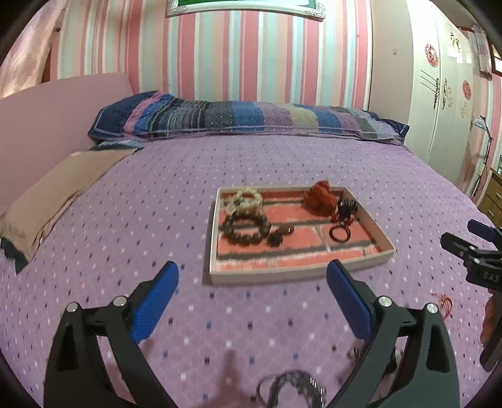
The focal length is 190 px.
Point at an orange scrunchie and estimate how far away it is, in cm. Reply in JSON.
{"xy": [317, 199], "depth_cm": 42.1}
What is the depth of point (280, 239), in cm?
34.5
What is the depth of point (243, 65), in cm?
129.6
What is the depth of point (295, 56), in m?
1.256
